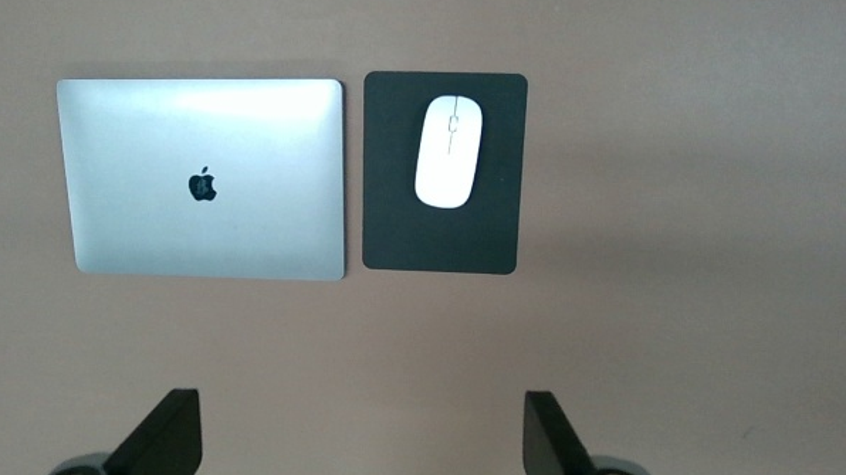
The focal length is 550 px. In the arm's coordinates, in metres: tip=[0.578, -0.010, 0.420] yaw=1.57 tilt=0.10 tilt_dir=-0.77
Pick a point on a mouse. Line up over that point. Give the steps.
Mouse: pixel (453, 121)
Going straight down, the gripper lands at: (414, 206)
Offset right in the image ≈ 0.041 m
Offset up in the image ≈ 0.089 m
Image right, in the arm's axes = (cos(yaw), sin(yaw)) = (cos(1.57), sin(1.57)) = (0.001, 1.000)
Image up, in the arm's axes = (-sin(yaw), cos(yaw)) = (-1.000, 0.001)
Move = offset right * image right + offset up * image up = 0.041 * (0.001, 1.000) + 0.089 * (-1.000, 0.001) = (-0.089, 0.041) m
Target = tip + move = (0.578, -0.010) + (-0.089, 0.041) = (0.489, 0.031) m
Length of the move = sqrt((-0.089)^2 + 0.041^2) = 0.098 m
Lined up already (within 0.02 m)? 0.098 >= 0.02, so no
